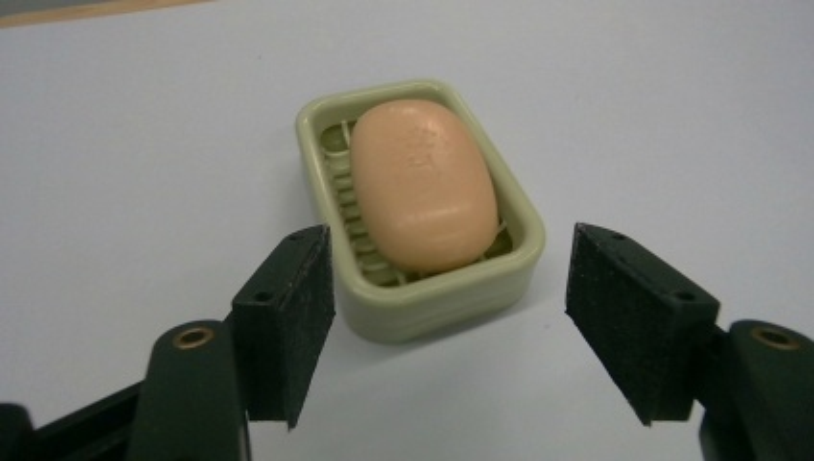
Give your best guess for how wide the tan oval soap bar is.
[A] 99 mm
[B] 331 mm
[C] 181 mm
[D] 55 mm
D
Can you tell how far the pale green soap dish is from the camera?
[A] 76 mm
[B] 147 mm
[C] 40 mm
B
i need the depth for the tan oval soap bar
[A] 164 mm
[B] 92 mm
A
